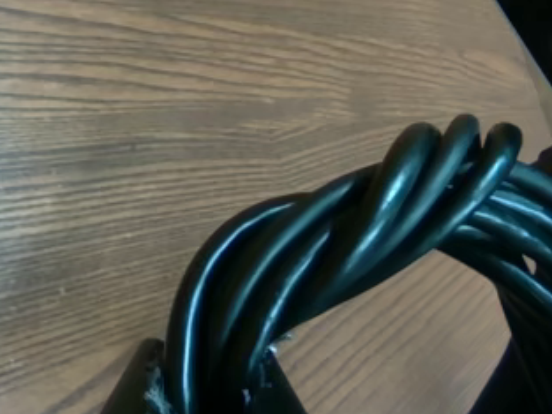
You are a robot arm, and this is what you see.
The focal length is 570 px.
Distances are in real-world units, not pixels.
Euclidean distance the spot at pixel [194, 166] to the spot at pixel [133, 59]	65 mm
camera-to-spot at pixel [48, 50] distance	249 mm
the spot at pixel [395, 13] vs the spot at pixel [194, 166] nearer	the spot at pixel [194, 166]
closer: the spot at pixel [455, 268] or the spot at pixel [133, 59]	the spot at pixel [133, 59]
